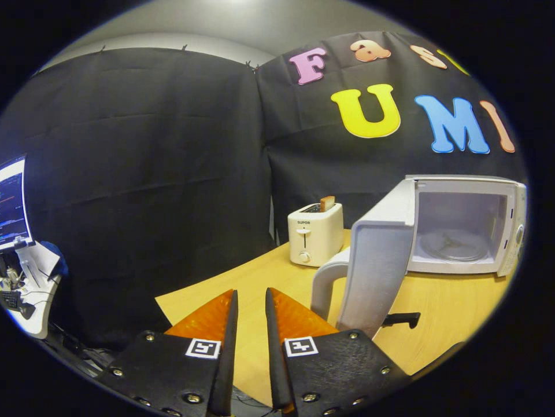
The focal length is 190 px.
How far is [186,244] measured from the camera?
728mm

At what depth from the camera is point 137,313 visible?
0.538 metres

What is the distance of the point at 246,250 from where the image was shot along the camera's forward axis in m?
0.944

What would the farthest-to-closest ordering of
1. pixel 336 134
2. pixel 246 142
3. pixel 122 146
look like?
1. pixel 246 142
2. pixel 336 134
3. pixel 122 146

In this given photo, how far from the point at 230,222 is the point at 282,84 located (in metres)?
0.956

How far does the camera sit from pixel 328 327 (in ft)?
0.272

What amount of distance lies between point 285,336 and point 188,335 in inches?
1.98

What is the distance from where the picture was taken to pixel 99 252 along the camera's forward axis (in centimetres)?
46.4

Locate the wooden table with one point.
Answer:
(444, 301)

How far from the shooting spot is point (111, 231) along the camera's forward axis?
0.508m

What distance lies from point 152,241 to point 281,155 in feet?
2.625

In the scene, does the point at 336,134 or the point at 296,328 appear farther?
the point at 336,134

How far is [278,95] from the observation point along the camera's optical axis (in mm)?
927

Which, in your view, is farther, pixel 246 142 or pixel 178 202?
pixel 246 142

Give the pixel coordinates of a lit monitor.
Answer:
[6,205]

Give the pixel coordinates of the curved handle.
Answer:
(325, 284)

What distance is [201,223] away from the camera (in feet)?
2.547

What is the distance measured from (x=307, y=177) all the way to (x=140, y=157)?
771 mm

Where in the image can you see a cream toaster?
(315, 233)

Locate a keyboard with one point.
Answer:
[13, 300]

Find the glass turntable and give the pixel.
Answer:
[455, 246]

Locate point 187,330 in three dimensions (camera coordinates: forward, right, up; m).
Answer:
(0.071, -0.045, -0.074)

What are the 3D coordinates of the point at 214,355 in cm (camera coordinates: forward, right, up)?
(5.1, -2.3, -6.9)
